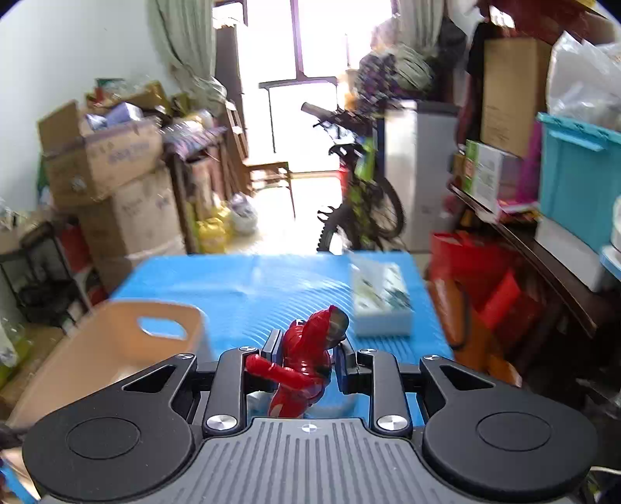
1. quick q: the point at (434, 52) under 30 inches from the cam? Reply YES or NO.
NO
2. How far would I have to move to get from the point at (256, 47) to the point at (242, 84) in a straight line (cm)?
82 centimetres
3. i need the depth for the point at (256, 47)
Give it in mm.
2290 millimetres
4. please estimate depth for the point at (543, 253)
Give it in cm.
60 centimetres
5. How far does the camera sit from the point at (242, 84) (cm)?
199 centimetres
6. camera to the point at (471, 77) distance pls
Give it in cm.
84 centimetres
